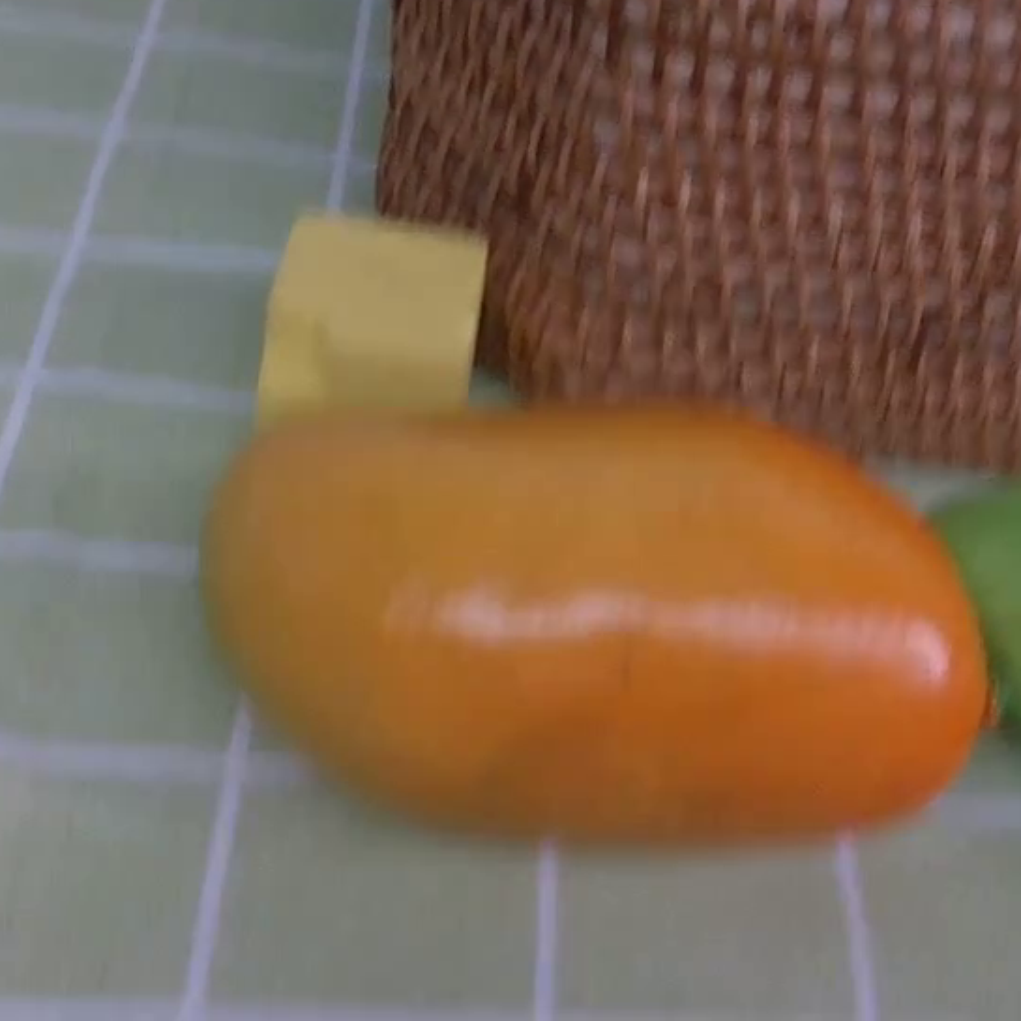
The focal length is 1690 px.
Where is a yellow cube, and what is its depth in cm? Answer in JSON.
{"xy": [379, 278], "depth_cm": 29.3}
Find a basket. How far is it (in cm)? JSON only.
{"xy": [1020, 118], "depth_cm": 29.2}
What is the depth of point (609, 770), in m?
0.23
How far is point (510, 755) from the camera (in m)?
0.23
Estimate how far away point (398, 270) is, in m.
0.30
